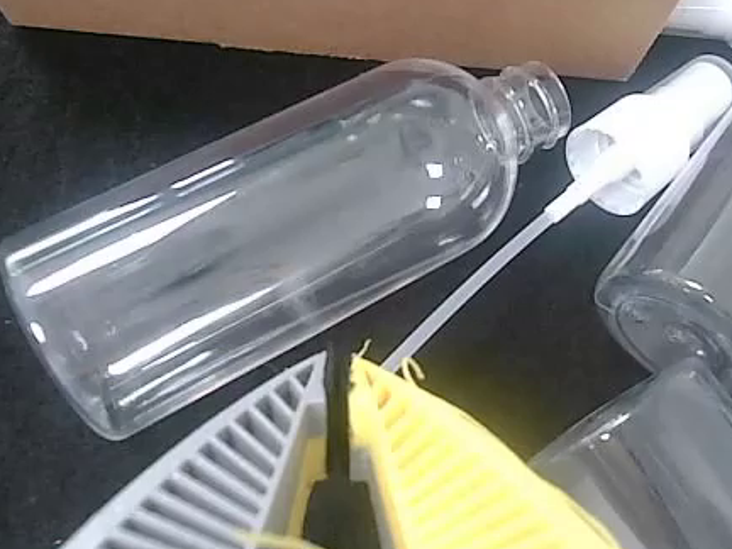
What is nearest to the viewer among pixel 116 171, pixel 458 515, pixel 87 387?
pixel 458 515

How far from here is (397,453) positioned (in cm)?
10.5

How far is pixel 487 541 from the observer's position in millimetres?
89

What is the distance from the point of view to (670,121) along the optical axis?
0.566 ft

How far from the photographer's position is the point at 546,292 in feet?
0.561

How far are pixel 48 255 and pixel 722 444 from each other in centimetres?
12.3

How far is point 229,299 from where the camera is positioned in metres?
0.139

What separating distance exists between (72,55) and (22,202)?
40 millimetres

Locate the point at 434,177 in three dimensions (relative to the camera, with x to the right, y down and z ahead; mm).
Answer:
(13, -19, 148)

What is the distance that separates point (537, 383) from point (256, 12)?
103mm

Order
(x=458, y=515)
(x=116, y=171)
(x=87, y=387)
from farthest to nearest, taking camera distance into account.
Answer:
(x=116, y=171)
(x=87, y=387)
(x=458, y=515)

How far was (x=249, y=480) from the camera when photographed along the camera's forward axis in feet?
0.339

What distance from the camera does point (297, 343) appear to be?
6.11 inches

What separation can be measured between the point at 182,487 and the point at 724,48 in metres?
0.174

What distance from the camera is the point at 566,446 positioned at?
13.8 cm

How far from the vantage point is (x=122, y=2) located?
0.178 m

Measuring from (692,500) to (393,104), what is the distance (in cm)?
9.1

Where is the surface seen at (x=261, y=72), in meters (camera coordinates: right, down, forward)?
(-0.025, -0.050, 0.190)

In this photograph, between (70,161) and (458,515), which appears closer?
(458,515)

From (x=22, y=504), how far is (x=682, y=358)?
13.3cm

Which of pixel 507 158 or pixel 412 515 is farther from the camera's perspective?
pixel 507 158

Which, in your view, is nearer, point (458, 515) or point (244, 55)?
point (458, 515)

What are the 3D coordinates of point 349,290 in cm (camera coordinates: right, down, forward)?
(-0.3, 0.3, 14.8)
